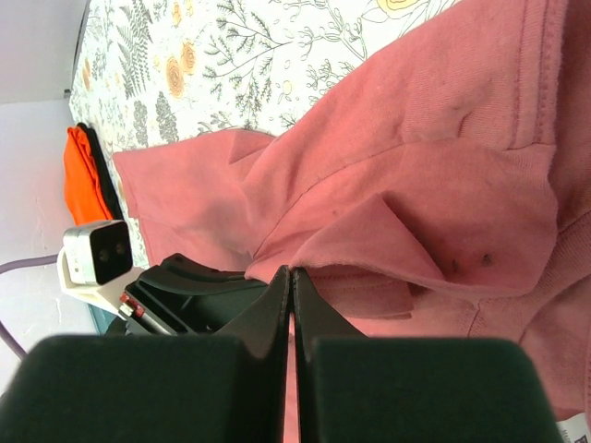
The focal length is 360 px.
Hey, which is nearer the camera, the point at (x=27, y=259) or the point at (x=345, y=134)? The point at (x=345, y=134).
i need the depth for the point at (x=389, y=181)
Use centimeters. 17.3 centimetres.
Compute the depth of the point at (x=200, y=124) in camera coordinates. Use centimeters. 33.5 centimetres.
